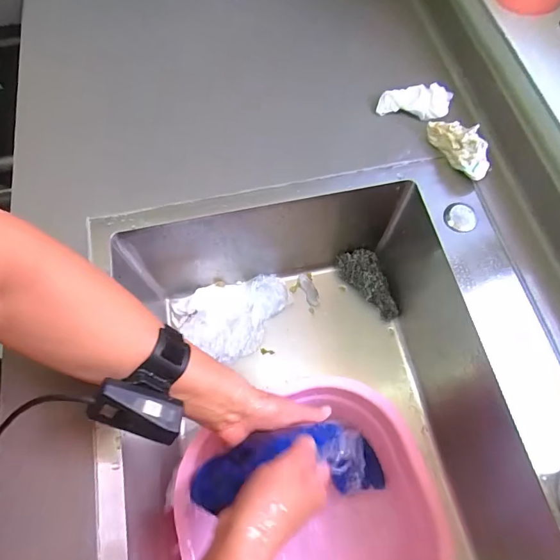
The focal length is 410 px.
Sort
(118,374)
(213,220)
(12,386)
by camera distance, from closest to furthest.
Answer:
1. (118,374)
2. (12,386)
3. (213,220)

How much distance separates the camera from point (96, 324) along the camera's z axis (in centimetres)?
30.6

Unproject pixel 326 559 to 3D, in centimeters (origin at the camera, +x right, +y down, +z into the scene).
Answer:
(5.4, 32.7, 47.5)

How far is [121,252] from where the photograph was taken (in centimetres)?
48.0

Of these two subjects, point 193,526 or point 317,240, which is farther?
point 317,240

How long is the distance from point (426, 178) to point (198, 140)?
32.39 inches

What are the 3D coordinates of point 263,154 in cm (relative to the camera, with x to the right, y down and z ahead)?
(-4.8, -37.1, 119.5)

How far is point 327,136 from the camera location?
1.037 metres

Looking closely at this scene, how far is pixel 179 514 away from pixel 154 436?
0.496ft

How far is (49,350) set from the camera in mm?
306

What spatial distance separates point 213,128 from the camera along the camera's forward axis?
1.145m

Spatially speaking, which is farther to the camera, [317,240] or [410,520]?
[317,240]

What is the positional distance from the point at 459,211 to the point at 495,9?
26.2 centimetres

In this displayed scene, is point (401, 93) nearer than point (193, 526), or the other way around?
point (193, 526)

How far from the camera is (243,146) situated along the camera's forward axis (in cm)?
122.4

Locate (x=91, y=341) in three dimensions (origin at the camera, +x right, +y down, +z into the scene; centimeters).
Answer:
(-14.2, 4.6, 30.6)

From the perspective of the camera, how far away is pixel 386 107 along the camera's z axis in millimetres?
502

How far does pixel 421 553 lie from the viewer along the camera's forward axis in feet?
1.500

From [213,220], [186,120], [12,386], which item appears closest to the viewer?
[12,386]

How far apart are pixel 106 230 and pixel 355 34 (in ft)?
2.015

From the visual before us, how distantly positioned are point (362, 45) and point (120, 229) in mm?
606

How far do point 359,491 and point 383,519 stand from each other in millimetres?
39

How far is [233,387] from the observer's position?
399 millimetres
